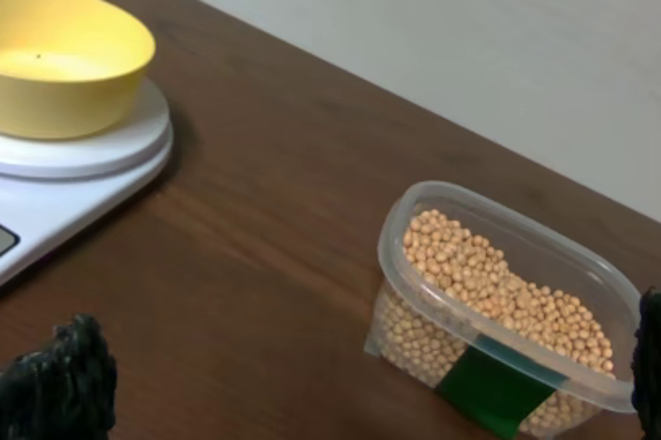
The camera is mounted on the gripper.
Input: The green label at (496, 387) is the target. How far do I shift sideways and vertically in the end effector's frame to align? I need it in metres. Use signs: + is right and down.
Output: (0.068, 0.136)
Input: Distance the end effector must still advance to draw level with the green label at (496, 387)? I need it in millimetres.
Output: 124
